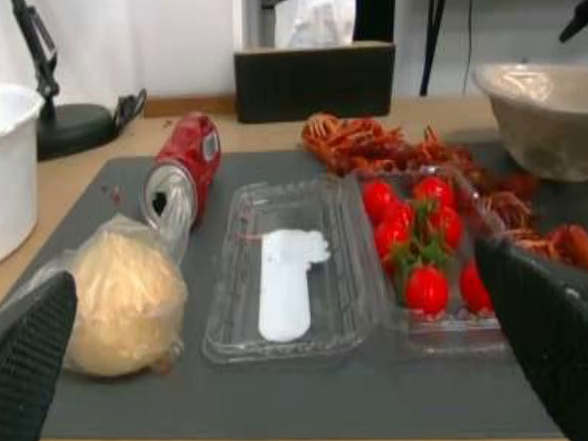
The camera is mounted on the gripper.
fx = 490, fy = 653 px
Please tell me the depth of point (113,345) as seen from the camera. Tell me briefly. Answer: The camera sees point (113,345) at a depth of 26.9 centimeters.
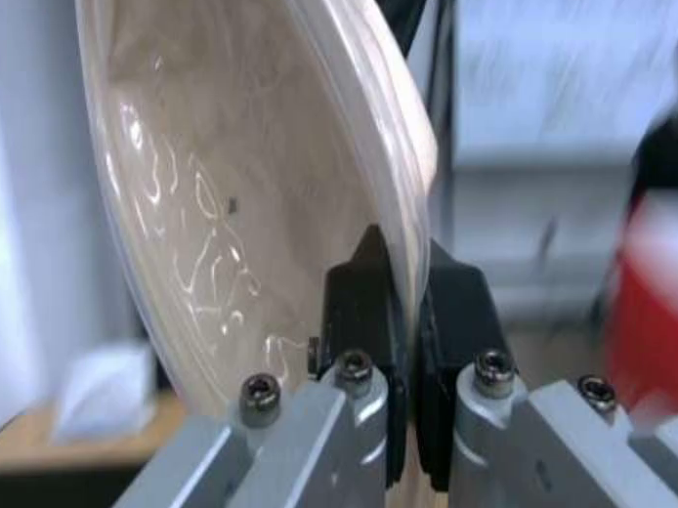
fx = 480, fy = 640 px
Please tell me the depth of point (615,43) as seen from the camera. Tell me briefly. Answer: The camera sees point (615,43) at a depth of 236.3 centimeters.
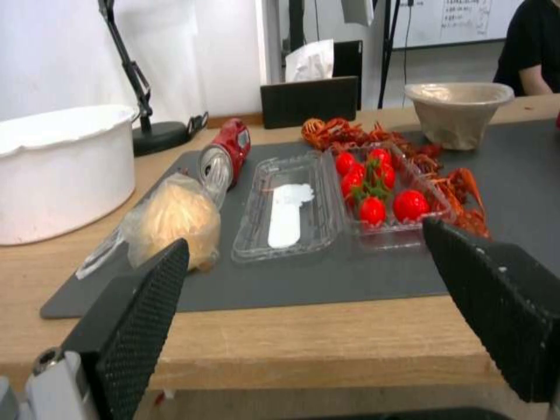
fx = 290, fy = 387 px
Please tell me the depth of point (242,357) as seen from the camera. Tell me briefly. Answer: The camera sees point (242,357) at a depth of 19.6 centimeters.
